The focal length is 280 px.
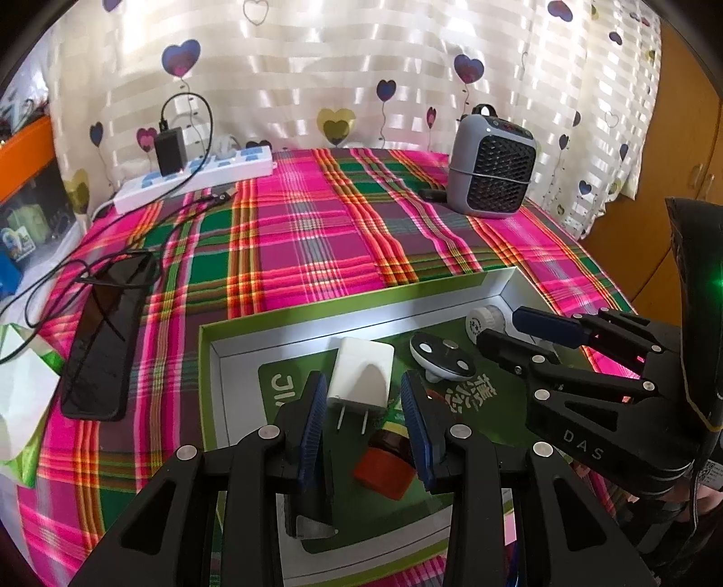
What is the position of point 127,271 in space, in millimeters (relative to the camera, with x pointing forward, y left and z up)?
(189, 215, 33)

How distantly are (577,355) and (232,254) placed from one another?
0.968ft

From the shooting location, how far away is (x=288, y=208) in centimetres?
28.6

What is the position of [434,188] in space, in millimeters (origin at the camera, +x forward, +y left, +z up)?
(355, -102, 164)

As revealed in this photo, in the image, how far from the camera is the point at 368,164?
0.402 meters

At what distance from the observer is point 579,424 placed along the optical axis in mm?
70

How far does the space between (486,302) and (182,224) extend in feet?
1.057

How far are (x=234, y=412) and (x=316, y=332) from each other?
0.239ft

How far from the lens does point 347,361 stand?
15.1cm

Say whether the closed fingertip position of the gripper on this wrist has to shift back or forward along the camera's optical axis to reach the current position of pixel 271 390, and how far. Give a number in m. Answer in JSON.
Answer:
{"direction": "forward", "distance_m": 0.024}

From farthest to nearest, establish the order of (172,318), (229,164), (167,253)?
1. (229,164)
2. (167,253)
3. (172,318)

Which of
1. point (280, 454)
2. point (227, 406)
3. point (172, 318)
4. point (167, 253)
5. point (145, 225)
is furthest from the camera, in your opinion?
point (145, 225)

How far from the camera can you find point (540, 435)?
8.6 centimetres

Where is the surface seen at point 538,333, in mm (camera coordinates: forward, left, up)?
(156, -117, -17)

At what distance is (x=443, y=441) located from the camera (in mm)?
73

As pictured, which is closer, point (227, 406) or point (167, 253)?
point (227, 406)

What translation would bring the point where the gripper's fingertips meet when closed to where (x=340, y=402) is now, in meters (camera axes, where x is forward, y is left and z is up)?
(0.009, 0.010, -0.015)

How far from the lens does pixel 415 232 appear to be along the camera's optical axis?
0.279m

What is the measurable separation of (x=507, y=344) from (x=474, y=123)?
0.243 meters

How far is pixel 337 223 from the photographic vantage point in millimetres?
274

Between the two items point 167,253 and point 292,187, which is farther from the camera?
point 292,187

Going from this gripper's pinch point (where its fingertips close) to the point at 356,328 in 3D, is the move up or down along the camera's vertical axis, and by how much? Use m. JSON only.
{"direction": "up", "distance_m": 0.020}

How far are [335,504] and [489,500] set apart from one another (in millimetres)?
98

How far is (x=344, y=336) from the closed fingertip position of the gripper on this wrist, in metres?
0.057

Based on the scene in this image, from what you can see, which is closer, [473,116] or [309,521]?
[309,521]

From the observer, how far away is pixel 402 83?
0.370 meters

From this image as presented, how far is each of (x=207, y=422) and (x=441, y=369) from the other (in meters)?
0.127
